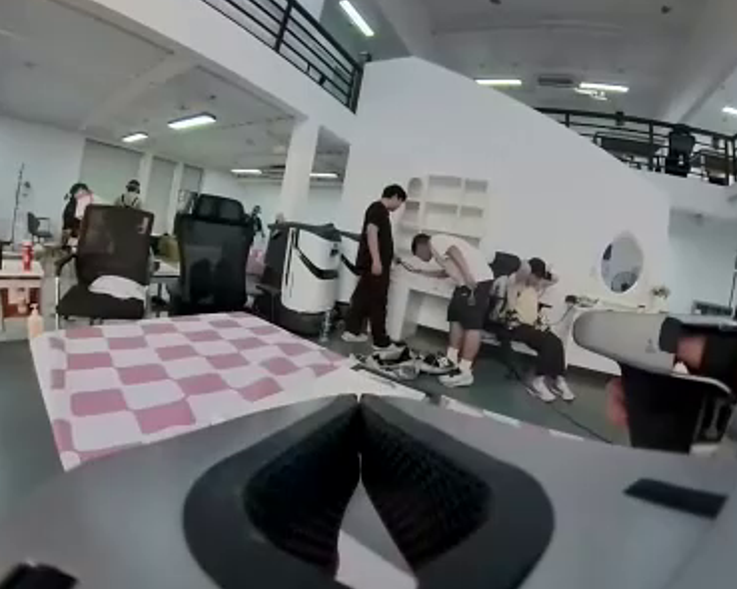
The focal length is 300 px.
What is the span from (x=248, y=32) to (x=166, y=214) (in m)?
4.411

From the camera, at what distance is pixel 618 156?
367.0cm

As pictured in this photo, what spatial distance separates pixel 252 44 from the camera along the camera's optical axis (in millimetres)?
2115

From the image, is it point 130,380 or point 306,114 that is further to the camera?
point 306,114

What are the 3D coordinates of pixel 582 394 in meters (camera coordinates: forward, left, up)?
(2.462, -1.946, -0.968)

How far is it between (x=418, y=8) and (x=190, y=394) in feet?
23.027

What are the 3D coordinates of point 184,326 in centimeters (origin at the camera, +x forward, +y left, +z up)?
(69.9, 46.4, -9.3)

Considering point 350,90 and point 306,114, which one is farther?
point 350,90

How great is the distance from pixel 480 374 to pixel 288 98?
336.6 centimetres

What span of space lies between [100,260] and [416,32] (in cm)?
636.1

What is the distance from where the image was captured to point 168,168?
481.2cm

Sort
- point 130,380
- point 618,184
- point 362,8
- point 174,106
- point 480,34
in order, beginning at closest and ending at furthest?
point 130,380 < point 618,184 < point 174,106 < point 362,8 < point 480,34

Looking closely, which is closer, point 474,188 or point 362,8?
point 474,188

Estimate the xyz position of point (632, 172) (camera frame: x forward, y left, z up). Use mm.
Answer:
(2526, -2896, 1207)

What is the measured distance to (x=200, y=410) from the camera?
42.8 cm

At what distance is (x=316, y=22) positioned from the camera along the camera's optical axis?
2743 mm

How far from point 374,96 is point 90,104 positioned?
4.463m

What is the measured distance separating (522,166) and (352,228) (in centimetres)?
215.0

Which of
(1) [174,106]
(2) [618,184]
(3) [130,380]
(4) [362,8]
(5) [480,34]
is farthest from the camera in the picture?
(5) [480,34]

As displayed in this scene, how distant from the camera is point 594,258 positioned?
279.2 centimetres

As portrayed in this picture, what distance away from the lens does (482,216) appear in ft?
10.216

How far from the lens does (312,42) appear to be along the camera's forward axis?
297.7cm

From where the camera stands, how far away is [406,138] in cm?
338.5
